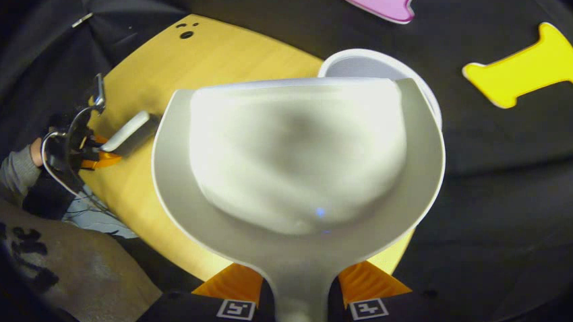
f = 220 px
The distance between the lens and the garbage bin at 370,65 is 34.5 centimetres.
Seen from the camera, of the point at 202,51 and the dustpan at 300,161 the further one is the point at 202,51.
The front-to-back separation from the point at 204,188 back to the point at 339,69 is 16.4 centimetres.
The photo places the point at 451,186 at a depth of 60.7 centimetres.
